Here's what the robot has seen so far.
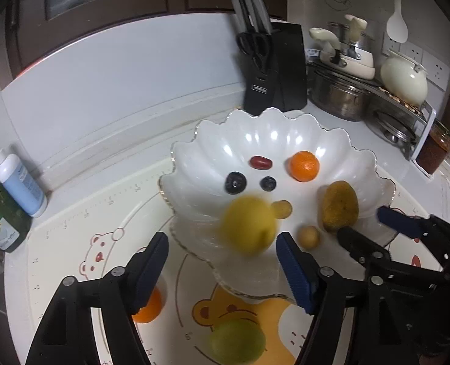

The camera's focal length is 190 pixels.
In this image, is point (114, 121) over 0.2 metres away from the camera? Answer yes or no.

Yes

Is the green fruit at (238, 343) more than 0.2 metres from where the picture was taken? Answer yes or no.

No

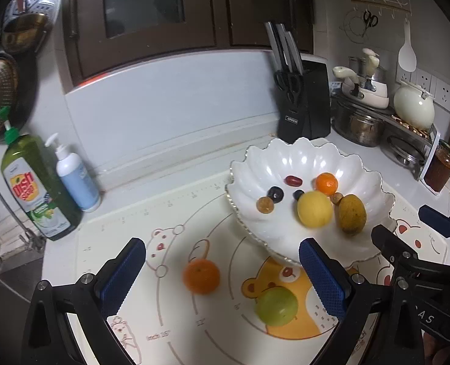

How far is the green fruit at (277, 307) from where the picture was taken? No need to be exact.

Somewhere near 0.16 metres.

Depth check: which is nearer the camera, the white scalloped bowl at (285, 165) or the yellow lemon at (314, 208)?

Looks like the yellow lemon.

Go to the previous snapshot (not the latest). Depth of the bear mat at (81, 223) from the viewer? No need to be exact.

Roughly 0.22 metres.

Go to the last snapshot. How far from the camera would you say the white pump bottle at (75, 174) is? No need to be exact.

The depth is 0.28 metres.

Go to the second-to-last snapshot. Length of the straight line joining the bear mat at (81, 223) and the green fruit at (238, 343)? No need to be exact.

Approximately 0.27 metres.

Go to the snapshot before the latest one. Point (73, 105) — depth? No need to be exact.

I'd estimate 0.23 metres.

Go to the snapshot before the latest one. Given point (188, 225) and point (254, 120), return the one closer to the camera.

Point (188, 225) is the nearer one.

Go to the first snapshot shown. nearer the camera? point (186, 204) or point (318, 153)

Point (186, 204), I think.

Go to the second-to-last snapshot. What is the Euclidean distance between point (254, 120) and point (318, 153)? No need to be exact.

Just about 0.12 metres.

